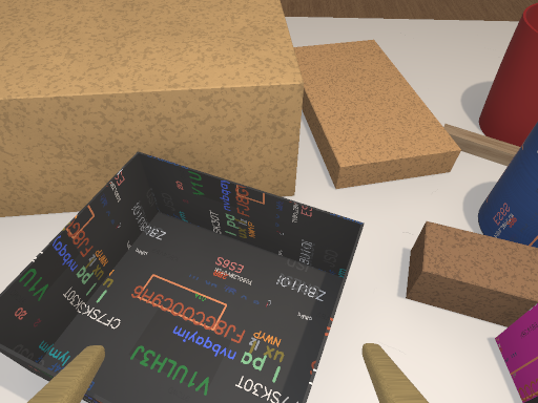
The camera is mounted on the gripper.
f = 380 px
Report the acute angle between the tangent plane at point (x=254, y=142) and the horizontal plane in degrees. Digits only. 90
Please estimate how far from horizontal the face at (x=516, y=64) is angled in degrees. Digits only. 87
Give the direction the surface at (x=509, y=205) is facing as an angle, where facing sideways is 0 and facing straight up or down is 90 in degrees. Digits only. 0
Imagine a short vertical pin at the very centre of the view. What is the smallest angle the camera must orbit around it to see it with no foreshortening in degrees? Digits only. 49
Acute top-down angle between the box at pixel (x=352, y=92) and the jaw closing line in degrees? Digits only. 80
